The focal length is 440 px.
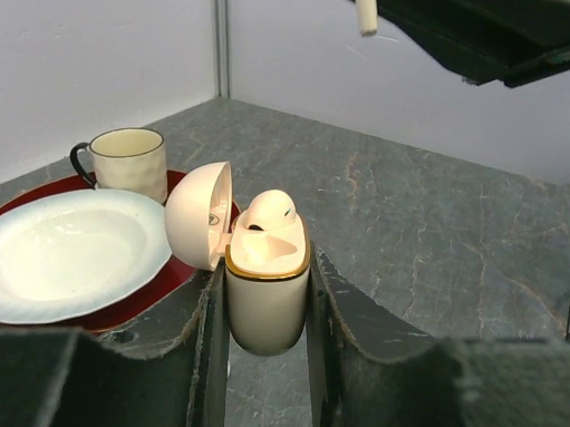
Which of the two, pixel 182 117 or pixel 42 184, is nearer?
pixel 42 184

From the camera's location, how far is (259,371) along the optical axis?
0.373 meters

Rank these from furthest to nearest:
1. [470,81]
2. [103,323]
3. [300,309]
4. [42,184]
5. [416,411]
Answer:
[42,184]
[103,323]
[470,81]
[300,309]
[416,411]

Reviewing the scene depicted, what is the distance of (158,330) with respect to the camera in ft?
0.263

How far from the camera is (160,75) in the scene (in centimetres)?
83.7

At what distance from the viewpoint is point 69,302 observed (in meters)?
0.376

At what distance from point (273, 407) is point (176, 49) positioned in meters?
0.725

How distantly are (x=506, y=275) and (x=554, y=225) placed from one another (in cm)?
14.9

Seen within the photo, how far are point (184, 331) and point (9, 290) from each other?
399 mm

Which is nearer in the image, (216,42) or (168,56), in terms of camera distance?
(168,56)

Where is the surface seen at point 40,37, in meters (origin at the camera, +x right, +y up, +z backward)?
(-0.360, 0.260, -0.624)

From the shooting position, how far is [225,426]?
0.332 m

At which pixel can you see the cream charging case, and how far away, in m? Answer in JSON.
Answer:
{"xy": [268, 288], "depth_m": 0.107}

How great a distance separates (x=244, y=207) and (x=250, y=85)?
45.9 cm

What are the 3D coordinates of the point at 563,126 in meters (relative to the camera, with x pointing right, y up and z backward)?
(0.431, 0.135, -0.674)

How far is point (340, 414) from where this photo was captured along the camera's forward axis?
70 mm

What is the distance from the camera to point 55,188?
557 millimetres

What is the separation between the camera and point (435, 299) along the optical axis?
0.456m
